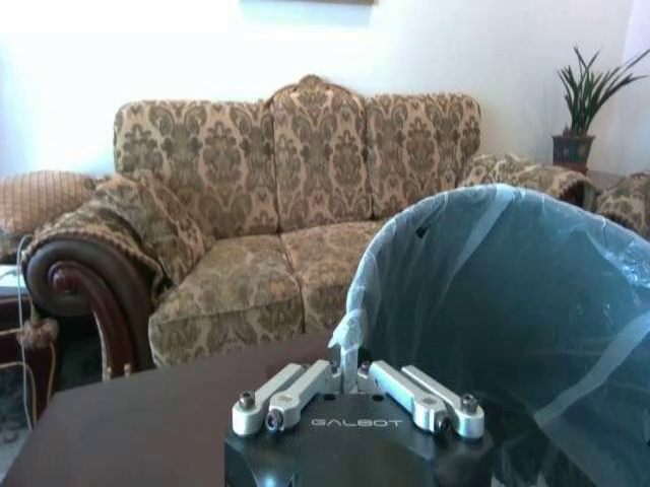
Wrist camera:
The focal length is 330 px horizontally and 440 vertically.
**Question:** quick q: the surface at (140, 306) under 2 m from the cam?
**Answer:** yes

**Question:** What is the direct line distance between the surface at (404, 353) and the surface at (437, 108)? Reply in plain English.
**Answer:** About 1.91 m.

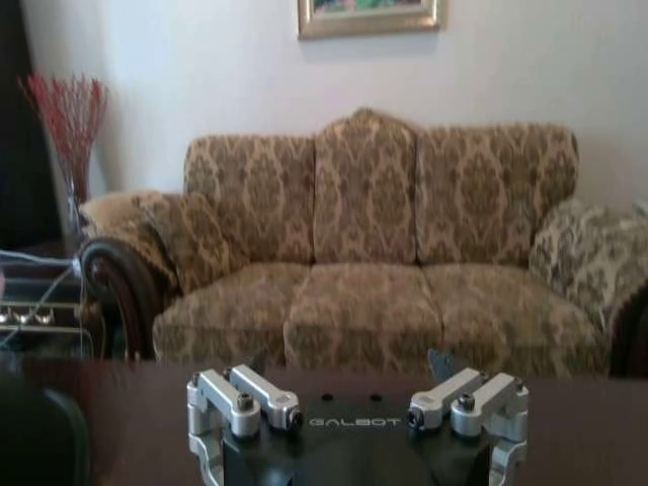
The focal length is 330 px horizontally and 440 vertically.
**Question:** quick q: the surface at (592, 250) under 3 m from the cam?
**Answer:** yes

**Question:** What is the direct line distance between the surface at (592, 250) and the surface at (592, 450)? Reply in plain English.
**Answer:** About 0.87 m.

